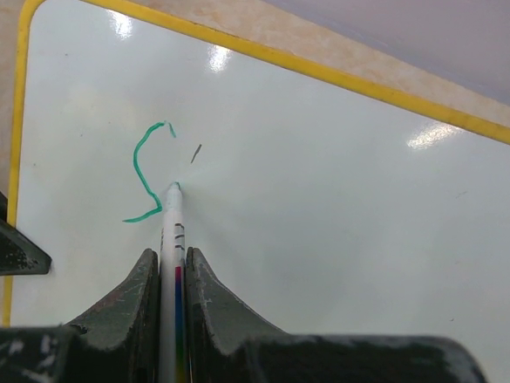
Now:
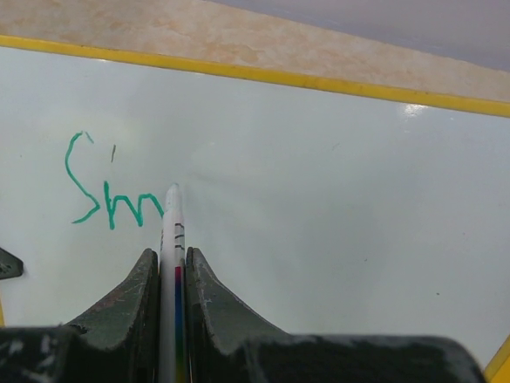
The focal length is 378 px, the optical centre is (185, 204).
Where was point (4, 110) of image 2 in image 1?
[74, 80]
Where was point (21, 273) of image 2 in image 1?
[48, 271]
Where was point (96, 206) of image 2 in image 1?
[157, 207]
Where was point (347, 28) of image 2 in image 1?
[394, 51]
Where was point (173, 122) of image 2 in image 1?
[279, 128]
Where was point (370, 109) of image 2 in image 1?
out of view
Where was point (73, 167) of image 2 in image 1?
[141, 160]
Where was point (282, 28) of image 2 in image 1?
[328, 40]
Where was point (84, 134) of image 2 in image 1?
[166, 126]
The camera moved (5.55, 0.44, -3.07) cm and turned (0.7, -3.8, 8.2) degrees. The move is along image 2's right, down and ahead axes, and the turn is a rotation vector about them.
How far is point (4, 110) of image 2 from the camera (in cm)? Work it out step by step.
Same point in image 1: (74, 80)
Lens distortion: small
With the camera's turn undone = (74, 80) rotated by (-0.7, 3.8, -8.2) degrees = (85, 102)
Shift in x = 85 - 4 = 81 px
Pixels from centre = 85 - 185 = -100 px
Depth = (focal length * move right - pixels from centre * move ahead) / shift = (378 * 5.55 - (-100) * (-3.07)) / 81 = (2097.9 - 307) / 81 = 1790.9 / 81 = 22.1 cm
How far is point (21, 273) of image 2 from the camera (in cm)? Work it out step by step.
Same point in image 1: (48, 271)
Lens distortion: small
With the camera's turn undone = (48, 271) rotated by (-0.7, 3.8, -8.2) degrees = (86, 291)
Shift in x = 86 - 21 = 65 px
Pixels from centre = 86 - 185 = -99 px
Depth = (focal length * move right - pixels from centre * move ahead) / shift = (378 * 5.55 - (-99) * (-3.07)) / 65 = (2097.9 - 303.93) / 65 = 1793.97 / 65 = 27.6 cm
